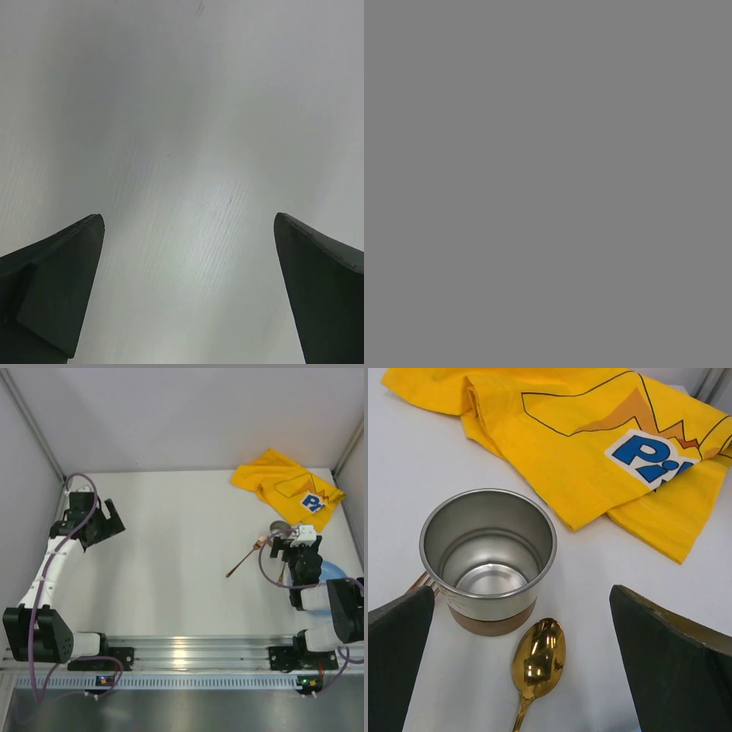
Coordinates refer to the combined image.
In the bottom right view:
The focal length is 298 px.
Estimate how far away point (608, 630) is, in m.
0.230
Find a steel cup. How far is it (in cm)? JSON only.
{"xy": [488, 558], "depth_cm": 24.1}
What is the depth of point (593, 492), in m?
0.287
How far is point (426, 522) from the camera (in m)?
0.168
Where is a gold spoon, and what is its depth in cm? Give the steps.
Location: (539, 659)
Edge pixels: (511, 674), (560, 674)
Apparent span = 560 - 511 = 49 px
Physical span ≈ 3.2 cm
Depth = focal length * physical span / apparent span = 298 * 3.2 / 49 = 19.5 cm
